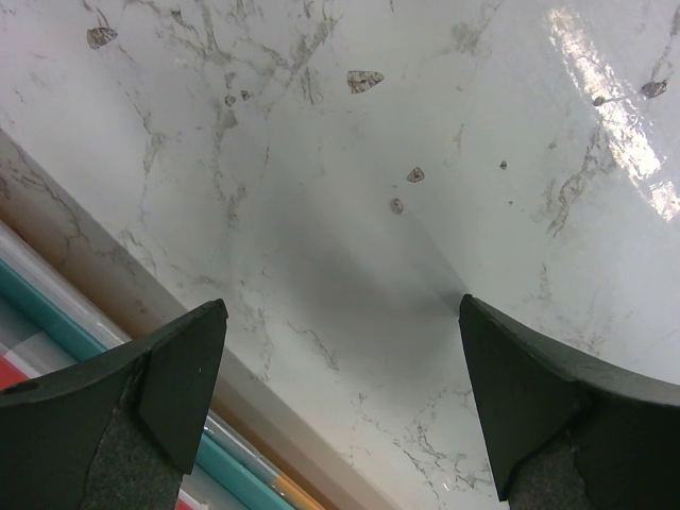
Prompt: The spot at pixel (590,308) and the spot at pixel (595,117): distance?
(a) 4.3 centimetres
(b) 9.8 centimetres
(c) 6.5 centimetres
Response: (c) 6.5 centimetres

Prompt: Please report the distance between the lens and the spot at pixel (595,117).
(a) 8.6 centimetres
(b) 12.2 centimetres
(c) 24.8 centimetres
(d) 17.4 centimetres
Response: (b) 12.2 centimetres

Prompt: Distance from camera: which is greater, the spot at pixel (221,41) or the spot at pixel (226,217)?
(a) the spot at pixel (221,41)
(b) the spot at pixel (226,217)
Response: (b) the spot at pixel (226,217)

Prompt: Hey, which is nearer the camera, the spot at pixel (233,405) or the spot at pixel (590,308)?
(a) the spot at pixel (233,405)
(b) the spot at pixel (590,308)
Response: (b) the spot at pixel (590,308)

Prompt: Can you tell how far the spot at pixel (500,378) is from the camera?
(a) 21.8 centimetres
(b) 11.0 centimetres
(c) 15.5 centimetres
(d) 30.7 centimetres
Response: (b) 11.0 centimetres

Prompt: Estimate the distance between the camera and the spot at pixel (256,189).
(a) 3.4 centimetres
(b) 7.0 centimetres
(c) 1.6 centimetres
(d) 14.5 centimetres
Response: (d) 14.5 centimetres

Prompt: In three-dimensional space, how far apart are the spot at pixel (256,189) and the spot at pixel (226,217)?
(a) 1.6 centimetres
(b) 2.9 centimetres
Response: (a) 1.6 centimetres

